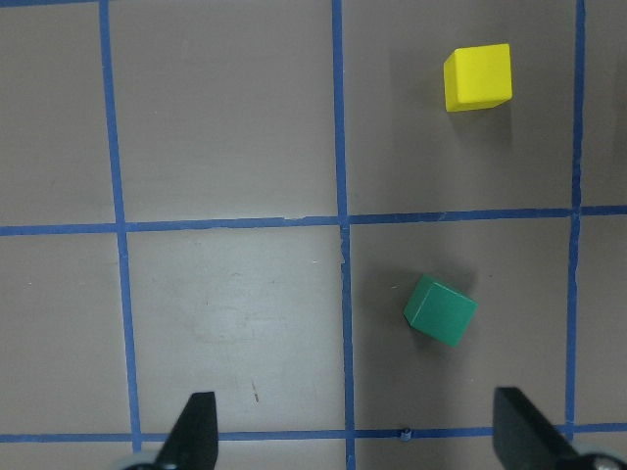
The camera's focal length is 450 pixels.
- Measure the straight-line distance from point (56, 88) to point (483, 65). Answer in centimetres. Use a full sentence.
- The actual distance between point (56, 88) and point (483, 65) is close to 42.6 cm.
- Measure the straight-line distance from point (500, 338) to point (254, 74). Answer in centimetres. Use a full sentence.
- The actual distance between point (500, 338) and point (254, 74) is close to 38.0 cm.
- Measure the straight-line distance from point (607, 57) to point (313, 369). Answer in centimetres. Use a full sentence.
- The actual distance between point (607, 57) and point (313, 369) is close to 44.3 cm.
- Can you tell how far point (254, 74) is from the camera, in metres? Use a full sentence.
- The camera sees point (254, 74) at a depth of 0.466 m.
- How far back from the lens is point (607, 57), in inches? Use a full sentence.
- The camera is separated from point (607, 57) by 17.9 in.
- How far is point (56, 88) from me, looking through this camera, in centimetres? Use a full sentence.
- The estimated depth of point (56, 88) from the camera is 47.2 cm.
